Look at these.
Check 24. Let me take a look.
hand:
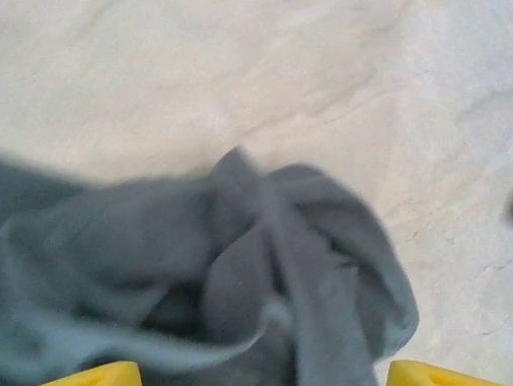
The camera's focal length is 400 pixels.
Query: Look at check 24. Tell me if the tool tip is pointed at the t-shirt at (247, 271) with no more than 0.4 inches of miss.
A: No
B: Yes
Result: A
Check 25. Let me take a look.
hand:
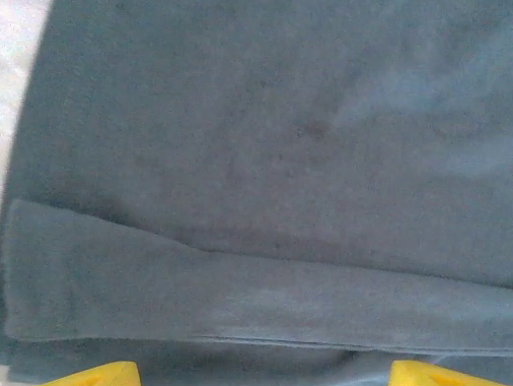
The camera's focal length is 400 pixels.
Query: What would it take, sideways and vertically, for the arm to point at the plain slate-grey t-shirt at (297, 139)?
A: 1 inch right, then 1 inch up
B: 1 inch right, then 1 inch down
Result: A
